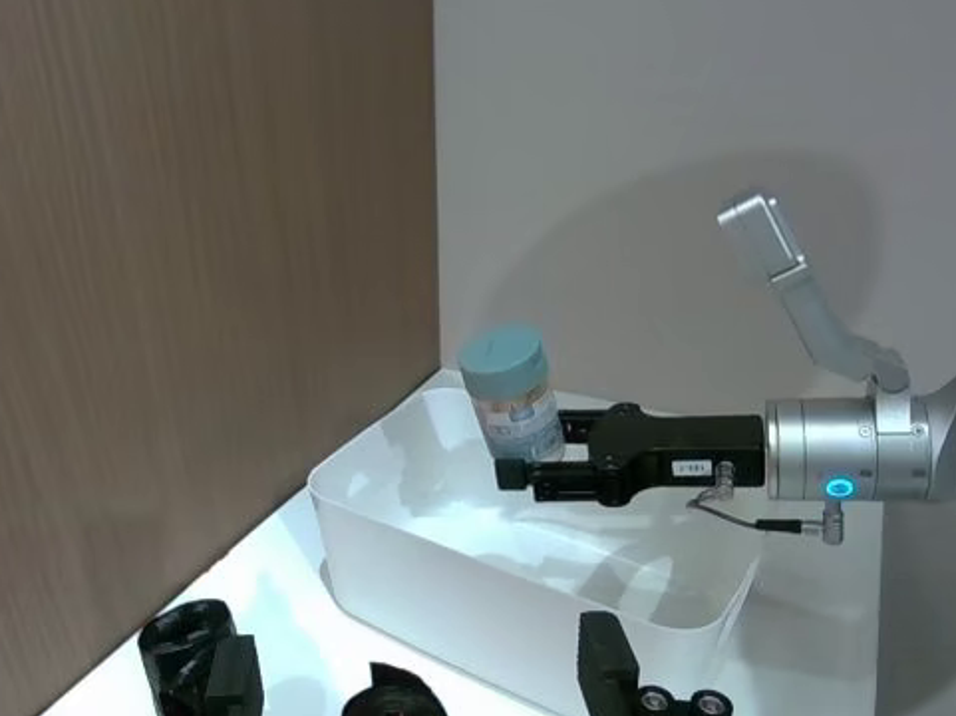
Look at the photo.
[request] I need the width of the jar.
[reply] That'd be about 1.7 in.
[request] wondering how long the jar is
[reply] It measures roughly 3.0 in.
